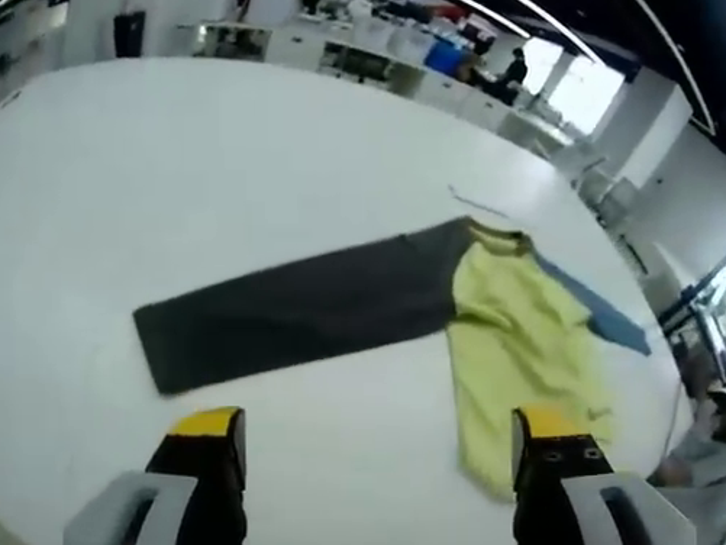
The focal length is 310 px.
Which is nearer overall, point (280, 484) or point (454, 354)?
point (280, 484)

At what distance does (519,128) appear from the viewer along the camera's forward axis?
281.0 centimetres

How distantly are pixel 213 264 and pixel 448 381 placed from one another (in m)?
0.264

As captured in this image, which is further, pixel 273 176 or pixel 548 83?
pixel 548 83

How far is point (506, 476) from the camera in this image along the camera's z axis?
0.739ft

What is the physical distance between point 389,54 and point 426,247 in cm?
218.5

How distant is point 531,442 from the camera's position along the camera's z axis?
79 millimetres

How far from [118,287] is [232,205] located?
0.173 meters

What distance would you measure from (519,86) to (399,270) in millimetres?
3851

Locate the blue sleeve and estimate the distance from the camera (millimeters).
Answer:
(596, 316), 450 millimeters

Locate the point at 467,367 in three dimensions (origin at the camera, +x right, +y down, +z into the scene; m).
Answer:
(0.109, 0.099, 0.298)

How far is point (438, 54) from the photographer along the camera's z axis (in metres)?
1.945

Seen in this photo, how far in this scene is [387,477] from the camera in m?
0.206

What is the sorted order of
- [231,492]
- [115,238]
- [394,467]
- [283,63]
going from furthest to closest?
1. [283,63]
2. [115,238]
3. [394,467]
4. [231,492]

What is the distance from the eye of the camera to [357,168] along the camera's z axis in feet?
1.625

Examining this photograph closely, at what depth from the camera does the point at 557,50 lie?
4244 millimetres

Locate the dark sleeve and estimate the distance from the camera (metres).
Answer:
(291, 322), 0.272 metres

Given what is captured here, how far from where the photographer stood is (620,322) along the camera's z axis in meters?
0.488

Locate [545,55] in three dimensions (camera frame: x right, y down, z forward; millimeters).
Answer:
(3709, -4570, 4342)
